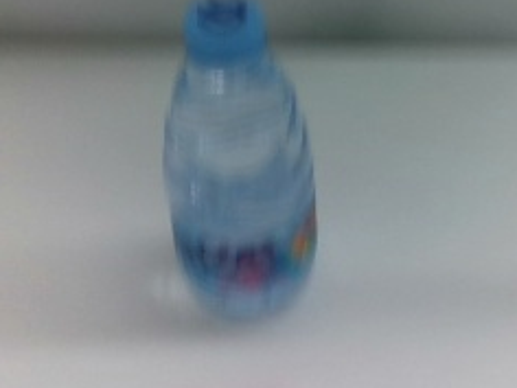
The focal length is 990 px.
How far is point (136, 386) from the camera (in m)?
0.433
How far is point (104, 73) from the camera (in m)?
0.606
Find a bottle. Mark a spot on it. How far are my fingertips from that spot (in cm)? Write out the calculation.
Where the fingertips would meet: pixel (401, 319), depth ≈ 11.9 cm
Bottle: pixel (242, 191), depth ≈ 39.6 cm
Forward = object depth - fingertip depth = 39.6 - 11.9 = 27.7 cm
Right of the fingertips ≈ -4.8 cm
Down from the fingertips ≈ 2.3 cm
Total distance = sqrt(forward^2 + right^2 + down^2) = sqrt(27.7^2 + (-4.8)^2 + 2.3^2) = 28.2 cm
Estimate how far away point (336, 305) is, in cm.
46.8
